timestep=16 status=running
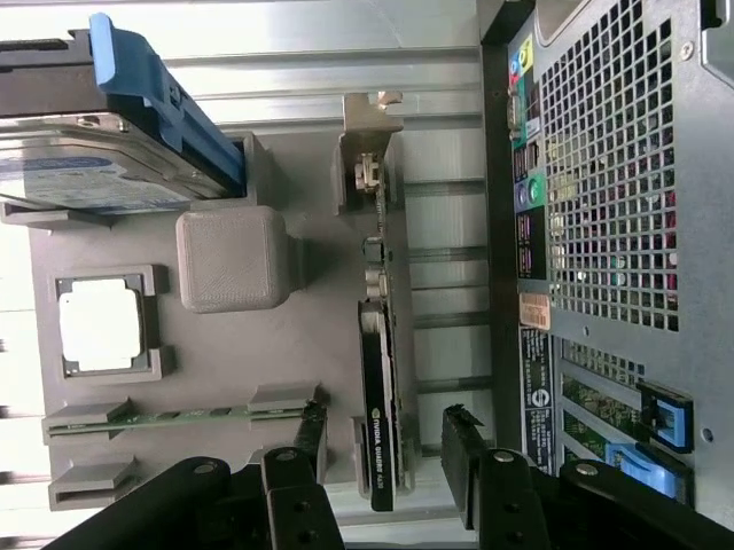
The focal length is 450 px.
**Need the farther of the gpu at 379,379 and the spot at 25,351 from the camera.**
The spot at 25,351 is the farther one.

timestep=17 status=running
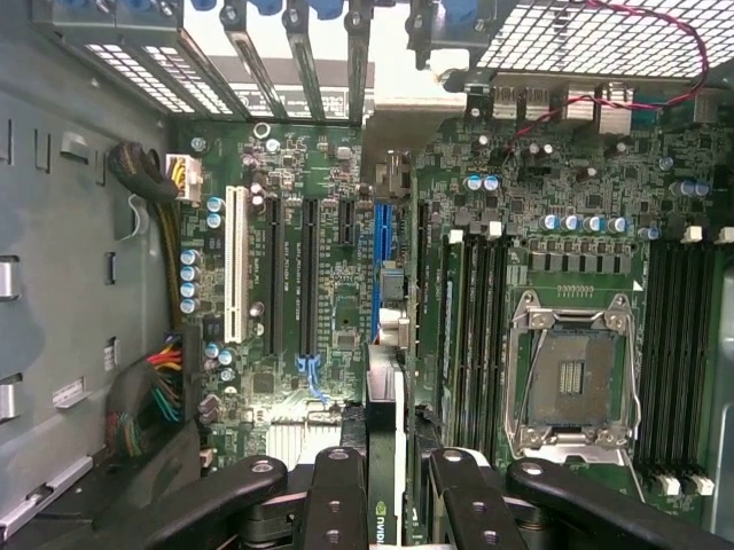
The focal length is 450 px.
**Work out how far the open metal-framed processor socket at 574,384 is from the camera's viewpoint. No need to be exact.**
That's 27 centimetres.

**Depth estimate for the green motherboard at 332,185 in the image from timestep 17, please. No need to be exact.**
Depth: 26 centimetres.

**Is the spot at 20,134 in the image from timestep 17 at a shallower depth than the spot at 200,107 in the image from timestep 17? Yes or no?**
Yes

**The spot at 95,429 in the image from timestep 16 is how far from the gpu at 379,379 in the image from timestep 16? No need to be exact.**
Close to 16 centimetres.

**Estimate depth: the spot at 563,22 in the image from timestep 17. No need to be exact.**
Its depth is about 17 centimetres.

